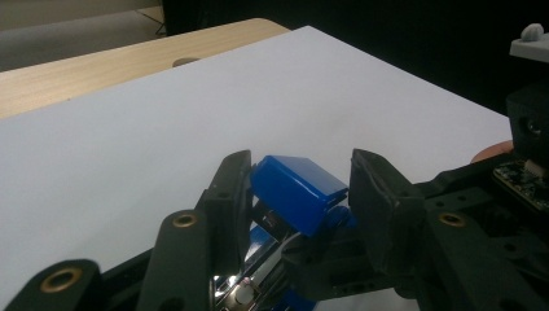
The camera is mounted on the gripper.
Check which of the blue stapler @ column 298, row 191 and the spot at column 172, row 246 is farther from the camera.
The blue stapler @ column 298, row 191 is more distant.
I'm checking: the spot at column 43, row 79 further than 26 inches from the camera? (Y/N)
N.
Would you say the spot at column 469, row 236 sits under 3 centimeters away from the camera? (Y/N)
N.
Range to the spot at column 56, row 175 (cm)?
I'd estimate 18.0 centimeters.
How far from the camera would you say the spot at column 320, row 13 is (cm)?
Roughly 75.5 centimeters from the viewpoint.
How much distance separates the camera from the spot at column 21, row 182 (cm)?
Approximately 17.2 centimeters.
